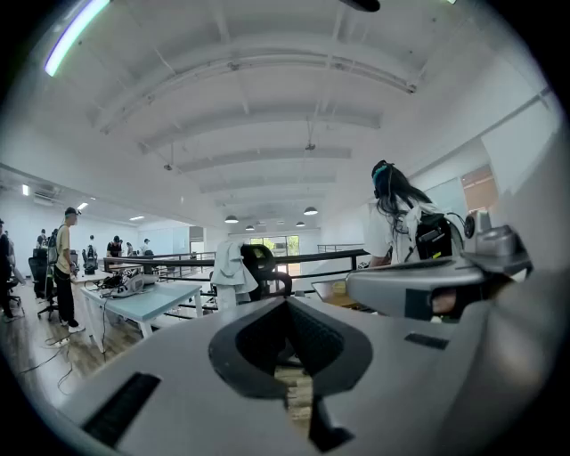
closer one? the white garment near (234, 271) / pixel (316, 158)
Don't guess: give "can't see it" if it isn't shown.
the white garment near (234, 271)

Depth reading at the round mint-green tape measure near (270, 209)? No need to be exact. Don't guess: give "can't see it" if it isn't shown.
can't see it

